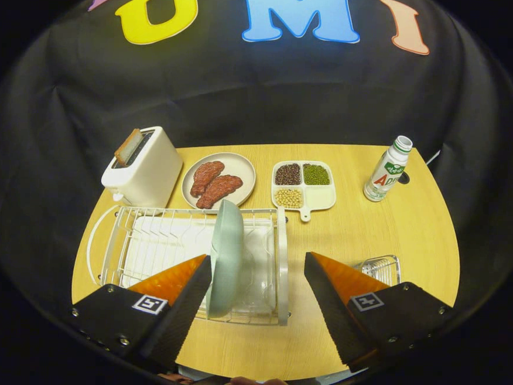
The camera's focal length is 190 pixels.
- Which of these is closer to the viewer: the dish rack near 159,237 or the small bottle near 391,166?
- The small bottle.
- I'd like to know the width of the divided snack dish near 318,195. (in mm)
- 157 millimetres.
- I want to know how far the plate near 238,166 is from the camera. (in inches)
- 20.9 inches.
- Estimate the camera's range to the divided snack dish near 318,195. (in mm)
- 439 millimetres.
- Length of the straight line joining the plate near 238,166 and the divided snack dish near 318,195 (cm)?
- 23.6 centimetres.
